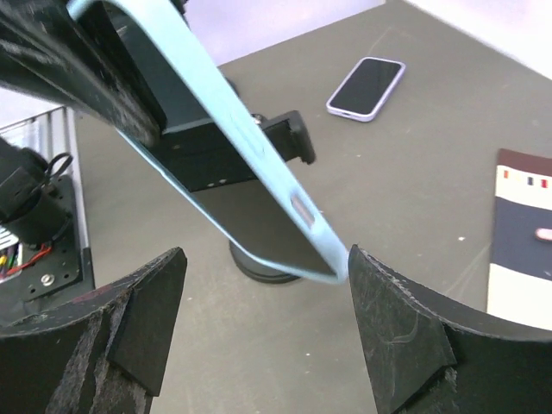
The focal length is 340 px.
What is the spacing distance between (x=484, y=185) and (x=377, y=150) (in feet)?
0.454

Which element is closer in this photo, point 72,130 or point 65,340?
point 65,340

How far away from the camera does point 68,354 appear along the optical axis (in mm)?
63

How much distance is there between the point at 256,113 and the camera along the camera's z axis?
53.7 cm

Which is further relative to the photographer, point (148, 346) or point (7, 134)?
point (7, 134)

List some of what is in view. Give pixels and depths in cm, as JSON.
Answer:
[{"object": "purple-cased phone", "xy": [366, 88], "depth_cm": 53.4}]

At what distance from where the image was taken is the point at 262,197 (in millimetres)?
139

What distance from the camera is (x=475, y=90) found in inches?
20.21

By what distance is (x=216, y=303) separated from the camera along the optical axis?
0.369 m

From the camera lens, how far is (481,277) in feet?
1.130

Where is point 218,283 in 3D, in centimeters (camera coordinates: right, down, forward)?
(-6.5, 8.3, 38.3)

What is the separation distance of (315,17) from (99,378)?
31.05 inches

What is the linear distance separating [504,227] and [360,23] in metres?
0.506

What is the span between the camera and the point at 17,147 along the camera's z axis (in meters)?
0.364

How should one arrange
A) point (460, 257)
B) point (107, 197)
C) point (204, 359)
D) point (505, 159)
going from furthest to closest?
point (107, 197), point (505, 159), point (460, 257), point (204, 359)

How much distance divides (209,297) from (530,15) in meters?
0.636

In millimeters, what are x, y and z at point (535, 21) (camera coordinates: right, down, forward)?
(403, -294, 521)

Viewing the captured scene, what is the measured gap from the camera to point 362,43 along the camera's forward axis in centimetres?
63.3
